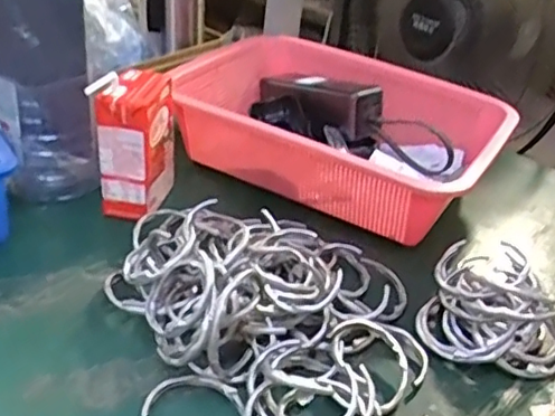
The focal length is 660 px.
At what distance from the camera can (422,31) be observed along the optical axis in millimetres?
830

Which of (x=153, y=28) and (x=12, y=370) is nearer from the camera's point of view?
(x=12, y=370)

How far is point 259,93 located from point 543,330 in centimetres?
37.9

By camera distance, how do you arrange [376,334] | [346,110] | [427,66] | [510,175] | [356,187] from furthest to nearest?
1. [427,66]
2. [510,175]
3. [346,110]
4. [356,187]
5. [376,334]

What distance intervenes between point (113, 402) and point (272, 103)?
1.140ft

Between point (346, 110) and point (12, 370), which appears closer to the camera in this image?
point (12, 370)

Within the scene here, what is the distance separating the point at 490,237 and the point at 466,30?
37.6 cm

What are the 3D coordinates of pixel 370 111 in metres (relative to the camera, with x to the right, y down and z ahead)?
(0.090, -0.094, 0.637)

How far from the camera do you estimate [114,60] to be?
0.697m

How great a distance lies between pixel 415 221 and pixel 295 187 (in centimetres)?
11.0

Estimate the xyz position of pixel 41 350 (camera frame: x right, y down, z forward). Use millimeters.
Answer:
(-150, 91, 428)

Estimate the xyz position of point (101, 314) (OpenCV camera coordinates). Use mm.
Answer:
(-120, 73, 459)

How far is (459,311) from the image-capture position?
0.464 m

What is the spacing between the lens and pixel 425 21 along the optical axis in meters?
0.824

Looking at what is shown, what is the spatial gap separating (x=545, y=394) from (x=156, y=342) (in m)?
0.261

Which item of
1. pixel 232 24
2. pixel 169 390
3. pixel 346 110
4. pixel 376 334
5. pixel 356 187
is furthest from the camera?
pixel 232 24

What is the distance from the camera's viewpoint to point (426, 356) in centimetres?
44.8

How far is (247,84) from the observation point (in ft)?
2.290

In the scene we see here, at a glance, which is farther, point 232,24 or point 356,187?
point 232,24

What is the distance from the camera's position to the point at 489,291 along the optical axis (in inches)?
18.03

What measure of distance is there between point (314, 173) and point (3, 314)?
0.839ft

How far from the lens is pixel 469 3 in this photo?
0.821 m

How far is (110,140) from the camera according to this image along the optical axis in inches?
20.41
